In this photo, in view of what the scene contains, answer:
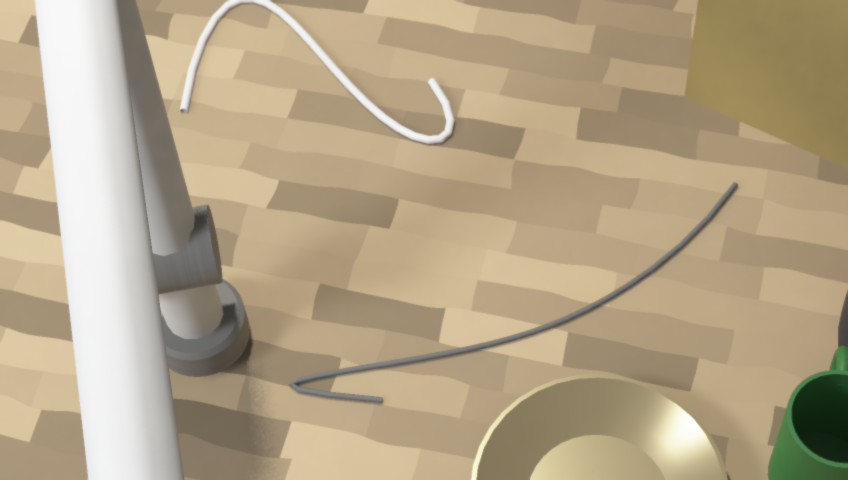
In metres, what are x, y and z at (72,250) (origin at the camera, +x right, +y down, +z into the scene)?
(-0.168, 0.005, 0.774)

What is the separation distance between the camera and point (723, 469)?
3.682 feet

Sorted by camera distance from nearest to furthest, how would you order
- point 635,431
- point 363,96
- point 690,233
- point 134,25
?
point 134,25, point 635,431, point 690,233, point 363,96

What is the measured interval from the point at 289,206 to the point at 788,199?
39.1 cm

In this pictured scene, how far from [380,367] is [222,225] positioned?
18.1 centimetres

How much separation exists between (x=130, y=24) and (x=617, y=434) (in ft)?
1.499

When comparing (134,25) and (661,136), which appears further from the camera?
(661,136)

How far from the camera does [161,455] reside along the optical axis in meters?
0.728

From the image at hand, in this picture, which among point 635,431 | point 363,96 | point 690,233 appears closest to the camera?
point 635,431

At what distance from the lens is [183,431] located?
1.186 meters

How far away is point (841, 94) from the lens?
1207 millimetres

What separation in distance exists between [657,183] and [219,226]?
346 mm

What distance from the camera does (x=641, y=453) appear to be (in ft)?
3.785

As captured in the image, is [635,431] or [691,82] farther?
[691,82]

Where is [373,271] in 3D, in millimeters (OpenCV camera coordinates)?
(-39, 24, 1248)

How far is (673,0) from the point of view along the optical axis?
1370 millimetres

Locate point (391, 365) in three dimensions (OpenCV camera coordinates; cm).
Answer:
(-2.4, 9.3, 120.2)

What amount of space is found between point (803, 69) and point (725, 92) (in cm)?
8.7

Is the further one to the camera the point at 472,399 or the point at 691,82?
the point at 691,82

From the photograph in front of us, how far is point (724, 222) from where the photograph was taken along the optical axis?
1.254m

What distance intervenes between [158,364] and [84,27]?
18.7 centimetres

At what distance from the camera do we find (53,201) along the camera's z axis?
1.297 metres

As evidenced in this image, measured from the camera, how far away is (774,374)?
1.185 metres
